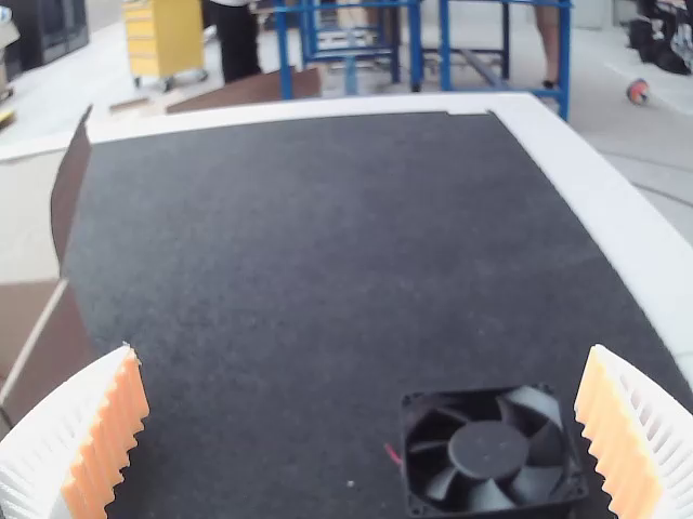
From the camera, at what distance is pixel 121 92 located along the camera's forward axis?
4626 millimetres

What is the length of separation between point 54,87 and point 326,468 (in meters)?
6.30

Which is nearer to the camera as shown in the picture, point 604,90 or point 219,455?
point 219,455

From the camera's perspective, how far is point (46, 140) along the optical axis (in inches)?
40.88

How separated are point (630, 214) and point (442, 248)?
0.25 metres

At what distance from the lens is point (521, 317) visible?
44.5 centimetres

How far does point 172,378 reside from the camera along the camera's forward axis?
0.40 metres

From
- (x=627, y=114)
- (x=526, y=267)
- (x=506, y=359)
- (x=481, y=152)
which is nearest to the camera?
(x=506, y=359)

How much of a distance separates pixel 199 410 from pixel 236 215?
301mm

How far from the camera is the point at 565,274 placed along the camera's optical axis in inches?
19.44

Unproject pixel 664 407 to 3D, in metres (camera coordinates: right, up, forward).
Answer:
(0.062, -0.027, 0.101)

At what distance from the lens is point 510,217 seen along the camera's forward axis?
594 mm

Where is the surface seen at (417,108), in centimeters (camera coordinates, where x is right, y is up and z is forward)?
(10.5, 27.6, 97.0)

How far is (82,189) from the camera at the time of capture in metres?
0.75

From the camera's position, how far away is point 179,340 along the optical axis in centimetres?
44.4

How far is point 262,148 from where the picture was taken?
0.82m

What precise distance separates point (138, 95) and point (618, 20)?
632.5cm

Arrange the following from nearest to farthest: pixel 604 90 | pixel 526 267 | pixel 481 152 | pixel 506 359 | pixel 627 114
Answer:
pixel 506 359
pixel 526 267
pixel 481 152
pixel 627 114
pixel 604 90

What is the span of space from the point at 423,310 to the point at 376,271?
7.2cm

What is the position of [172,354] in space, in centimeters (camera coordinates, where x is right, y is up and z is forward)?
(-13.7, -6.2, 42.9)

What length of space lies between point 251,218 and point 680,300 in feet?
1.44

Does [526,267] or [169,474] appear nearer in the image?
[169,474]

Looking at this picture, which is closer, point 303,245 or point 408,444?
point 408,444
